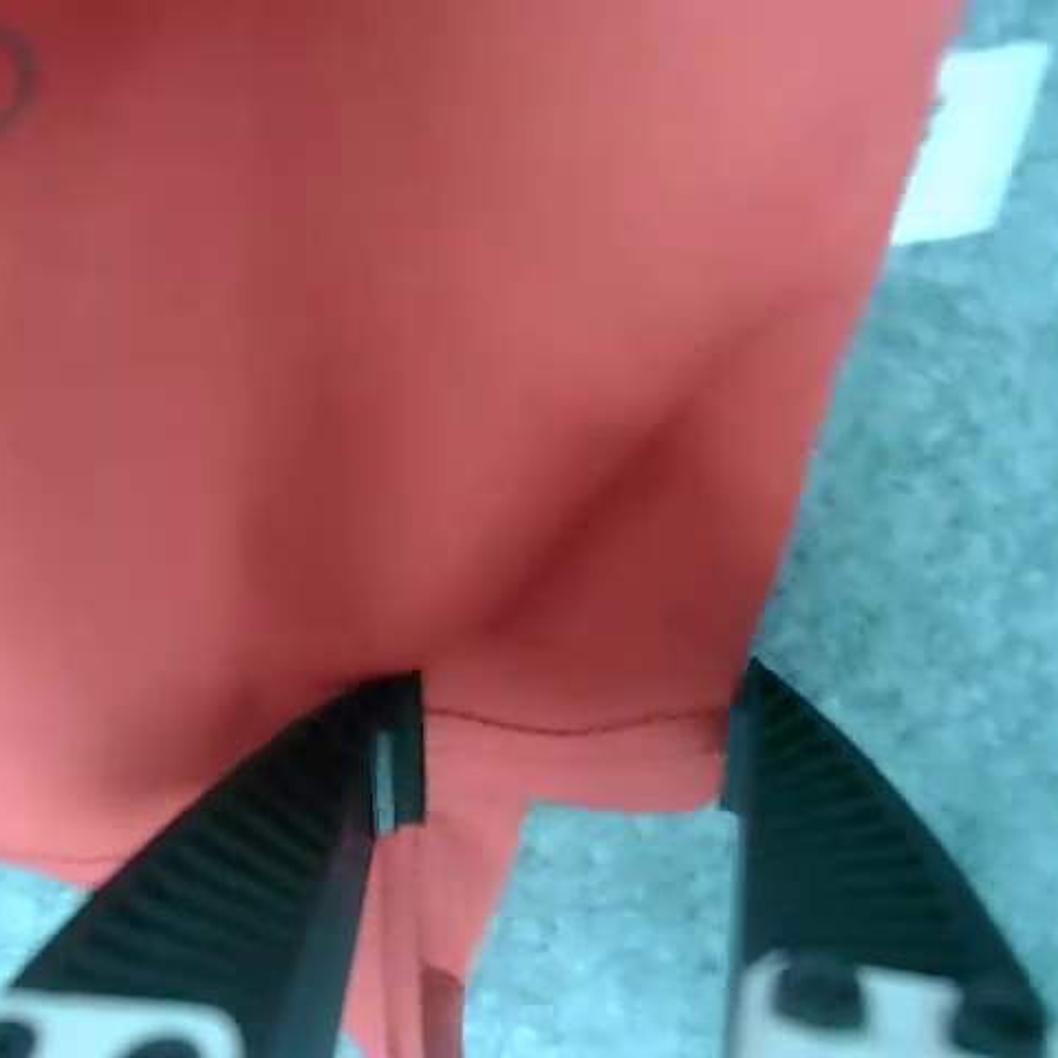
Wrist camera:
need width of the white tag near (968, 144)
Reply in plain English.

To fit around the white tag near (968, 144), the fingers should spread 1.0 cm.

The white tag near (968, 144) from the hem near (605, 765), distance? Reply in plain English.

In the real scene, the white tag near (968, 144) and the hem near (605, 765) are separated by 8.2 cm, point to point.

